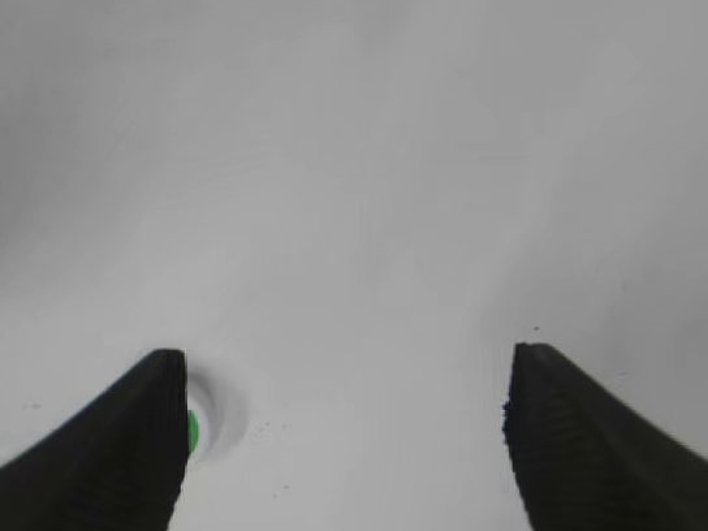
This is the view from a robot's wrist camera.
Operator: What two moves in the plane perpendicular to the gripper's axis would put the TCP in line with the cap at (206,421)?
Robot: Left 1.9in / down 2.5in.
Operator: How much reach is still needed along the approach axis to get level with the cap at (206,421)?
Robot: Around 2.9in.
